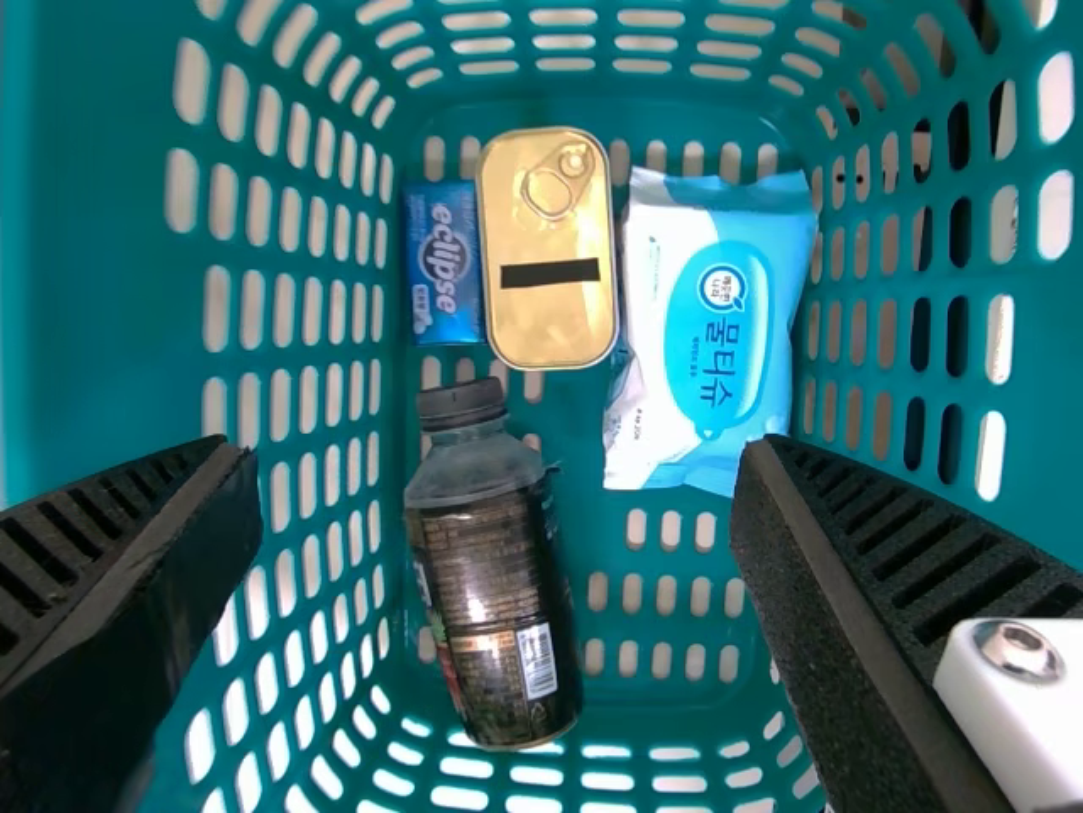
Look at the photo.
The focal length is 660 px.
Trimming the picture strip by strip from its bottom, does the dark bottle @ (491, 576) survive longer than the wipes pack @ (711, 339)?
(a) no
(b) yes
(a)
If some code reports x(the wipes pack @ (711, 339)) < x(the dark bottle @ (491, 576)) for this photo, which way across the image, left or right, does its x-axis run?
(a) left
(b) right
(a)
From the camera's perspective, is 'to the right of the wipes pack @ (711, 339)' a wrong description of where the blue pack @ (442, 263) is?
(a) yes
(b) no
(a)
